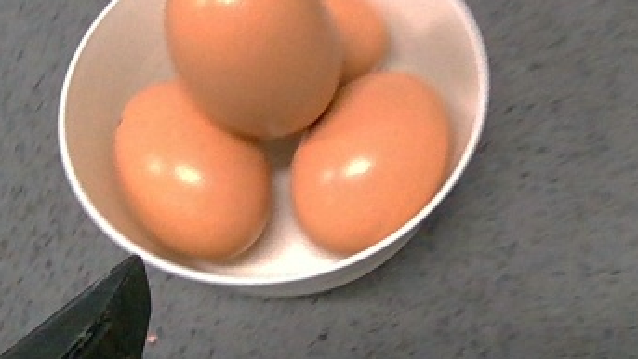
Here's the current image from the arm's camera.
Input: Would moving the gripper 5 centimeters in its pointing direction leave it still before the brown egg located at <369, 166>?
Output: yes
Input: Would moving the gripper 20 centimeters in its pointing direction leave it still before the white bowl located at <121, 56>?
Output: no
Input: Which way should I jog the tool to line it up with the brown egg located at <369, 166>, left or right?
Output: It's left for the brown egg located at <369, 166>.
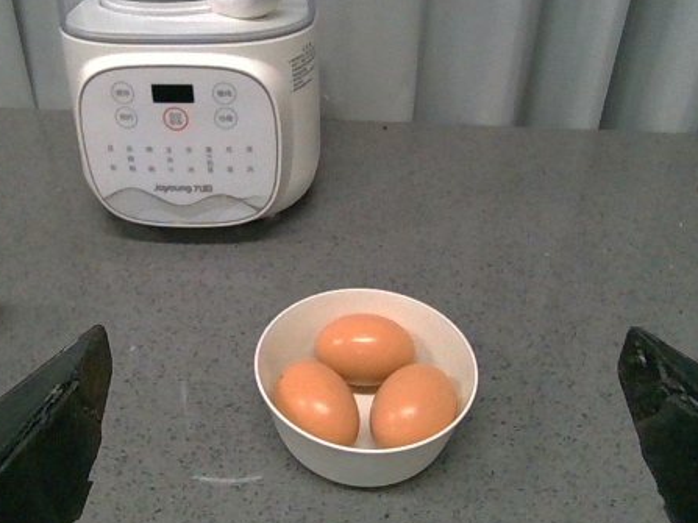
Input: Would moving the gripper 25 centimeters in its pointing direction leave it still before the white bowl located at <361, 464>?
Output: no
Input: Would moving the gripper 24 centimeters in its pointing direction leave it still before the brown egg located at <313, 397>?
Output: no
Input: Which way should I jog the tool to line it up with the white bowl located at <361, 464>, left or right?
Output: It's right for the white bowl located at <361, 464>.
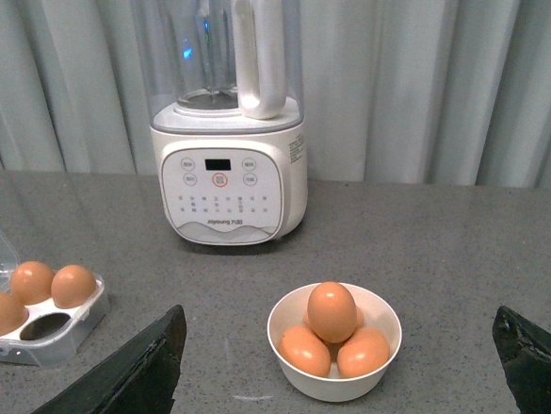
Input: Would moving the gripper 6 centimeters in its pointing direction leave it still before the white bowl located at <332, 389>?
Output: yes
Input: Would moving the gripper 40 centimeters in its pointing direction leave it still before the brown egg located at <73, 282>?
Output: no
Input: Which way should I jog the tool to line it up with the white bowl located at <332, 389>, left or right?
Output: It's right for the white bowl located at <332, 389>.
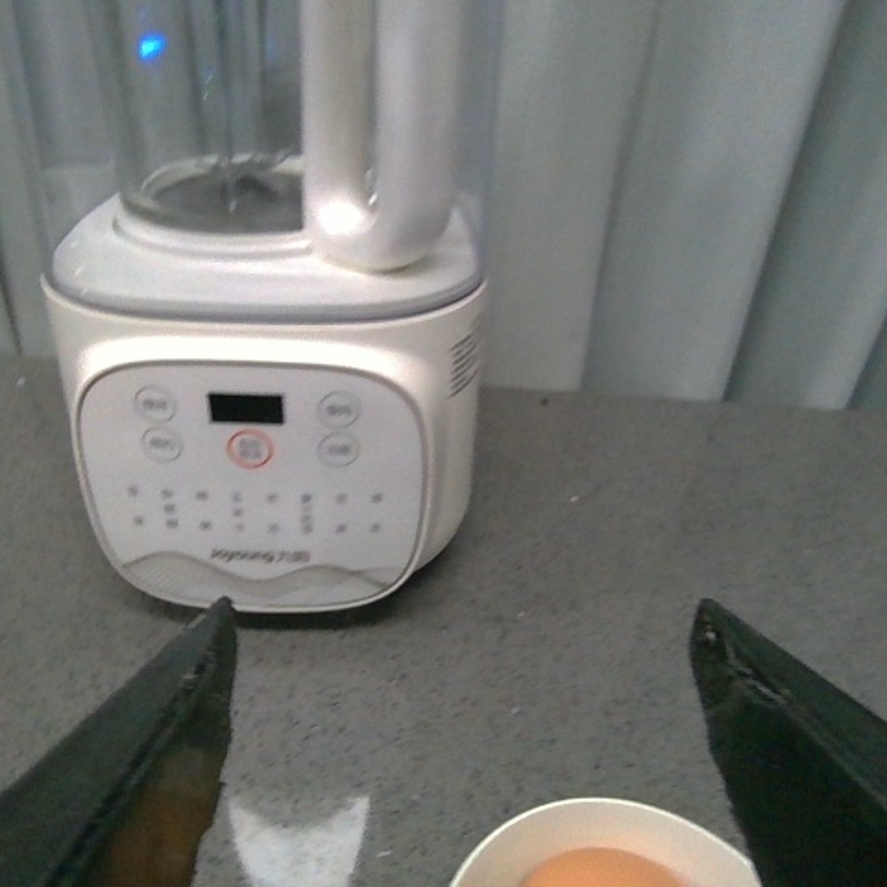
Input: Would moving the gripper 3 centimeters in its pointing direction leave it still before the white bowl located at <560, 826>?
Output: yes
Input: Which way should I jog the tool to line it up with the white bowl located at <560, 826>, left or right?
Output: It's right for the white bowl located at <560, 826>.
